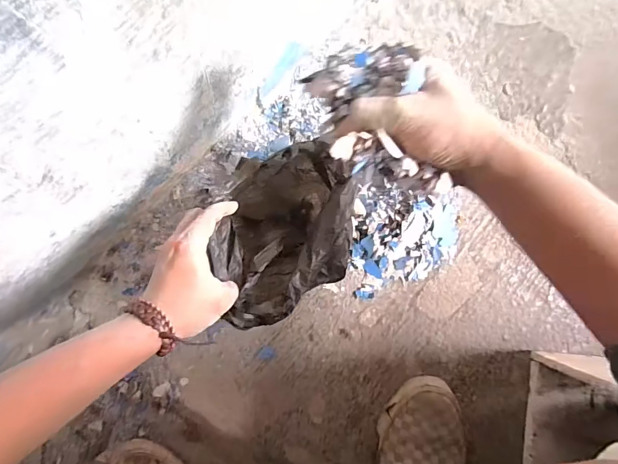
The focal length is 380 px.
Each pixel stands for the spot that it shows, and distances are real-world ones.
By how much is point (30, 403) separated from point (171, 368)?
0.855ft

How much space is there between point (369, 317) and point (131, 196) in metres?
0.337

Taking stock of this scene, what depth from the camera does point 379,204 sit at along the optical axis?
491 mm

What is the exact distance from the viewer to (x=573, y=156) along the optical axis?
1.761 feet

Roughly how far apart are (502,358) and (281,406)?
29.4cm

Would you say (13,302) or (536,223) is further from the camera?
(13,302)

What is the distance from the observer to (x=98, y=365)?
0.258 metres

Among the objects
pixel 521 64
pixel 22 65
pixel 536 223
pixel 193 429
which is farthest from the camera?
pixel 521 64

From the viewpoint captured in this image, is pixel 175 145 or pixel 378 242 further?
pixel 378 242

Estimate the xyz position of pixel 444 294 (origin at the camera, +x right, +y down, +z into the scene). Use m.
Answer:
(0.178, 0.083, 0.517)

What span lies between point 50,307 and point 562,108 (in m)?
0.738

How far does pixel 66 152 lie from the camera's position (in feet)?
0.930

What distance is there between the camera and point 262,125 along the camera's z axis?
1.683 feet

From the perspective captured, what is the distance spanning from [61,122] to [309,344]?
1.235 ft

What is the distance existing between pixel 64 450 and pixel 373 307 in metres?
0.470

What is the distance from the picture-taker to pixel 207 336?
1.592ft

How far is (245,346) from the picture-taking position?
49.1 cm

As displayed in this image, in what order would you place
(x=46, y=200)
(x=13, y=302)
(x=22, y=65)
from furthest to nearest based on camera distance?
(x=13, y=302) → (x=46, y=200) → (x=22, y=65)

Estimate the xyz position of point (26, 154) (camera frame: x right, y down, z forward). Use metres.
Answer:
(-0.200, -0.055, 0.252)

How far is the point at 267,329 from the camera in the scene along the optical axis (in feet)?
1.622

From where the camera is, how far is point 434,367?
19.76 inches

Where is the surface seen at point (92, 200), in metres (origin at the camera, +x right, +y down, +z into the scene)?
(-0.218, -0.032, 0.362)

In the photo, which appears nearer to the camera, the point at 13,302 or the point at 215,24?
the point at 215,24
